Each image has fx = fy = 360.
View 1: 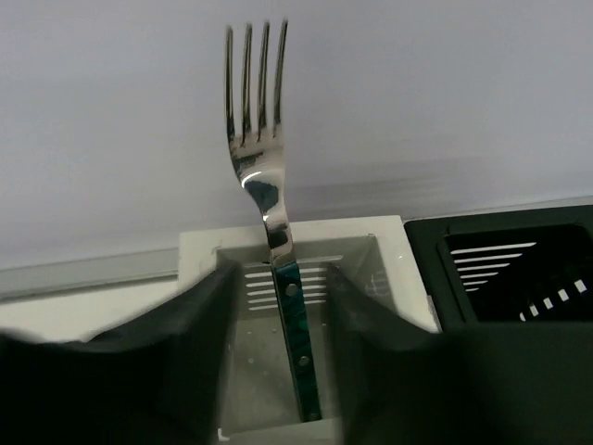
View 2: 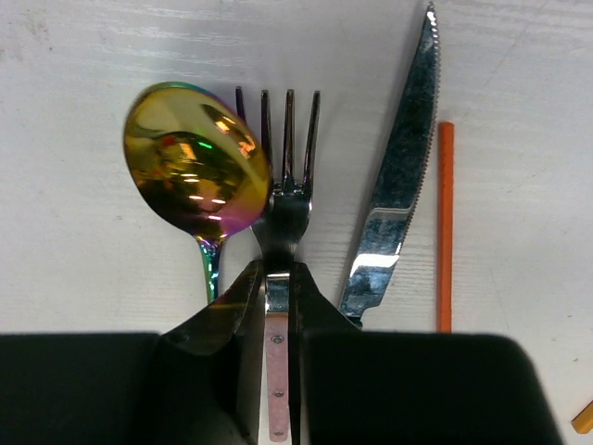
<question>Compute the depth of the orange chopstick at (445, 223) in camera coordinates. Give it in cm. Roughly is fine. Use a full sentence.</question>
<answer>The camera sees the orange chopstick at (445, 223) at a depth of 13cm.</answer>
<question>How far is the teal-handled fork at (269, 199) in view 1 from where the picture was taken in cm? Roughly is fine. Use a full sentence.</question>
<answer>Looking through the camera, the teal-handled fork at (269, 199) in view 1 is about 13cm away.</answer>
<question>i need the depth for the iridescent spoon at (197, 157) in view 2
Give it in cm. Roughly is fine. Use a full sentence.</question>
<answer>The iridescent spoon at (197, 157) in view 2 lies at roughly 10cm from the camera.</answer>
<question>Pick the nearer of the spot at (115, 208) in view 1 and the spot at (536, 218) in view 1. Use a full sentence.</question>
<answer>Between the spot at (536, 218) in view 1 and the spot at (115, 208) in view 1, the nearer to the camera turns out to be the spot at (536, 218) in view 1.</answer>
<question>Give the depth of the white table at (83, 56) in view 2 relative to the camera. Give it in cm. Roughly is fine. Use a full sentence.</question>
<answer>The range from the camera to the white table at (83, 56) in view 2 is 10cm.</answer>
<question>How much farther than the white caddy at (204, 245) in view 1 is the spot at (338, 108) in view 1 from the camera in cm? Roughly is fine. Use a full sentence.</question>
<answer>The depth gap between the white caddy at (204, 245) in view 1 and the farther spot at (338, 108) in view 1 is 6cm.</answer>
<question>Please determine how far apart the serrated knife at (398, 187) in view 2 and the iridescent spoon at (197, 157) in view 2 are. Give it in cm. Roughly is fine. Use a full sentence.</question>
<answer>The Euclidean distance from the serrated knife at (398, 187) in view 2 to the iridescent spoon at (197, 157) in view 2 measures 7cm.</answer>
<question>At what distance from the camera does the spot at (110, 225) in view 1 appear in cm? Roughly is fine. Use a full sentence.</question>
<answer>Relative to the camera, the spot at (110, 225) in view 1 sits at a depth of 27cm.</answer>
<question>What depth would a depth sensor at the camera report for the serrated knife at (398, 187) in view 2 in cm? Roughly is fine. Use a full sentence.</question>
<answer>The z-distance from the camera to the serrated knife at (398, 187) in view 2 is 12cm.</answer>
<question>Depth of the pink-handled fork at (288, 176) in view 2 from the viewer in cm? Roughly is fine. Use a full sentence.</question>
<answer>The depth of the pink-handled fork at (288, 176) in view 2 is 12cm.</answer>
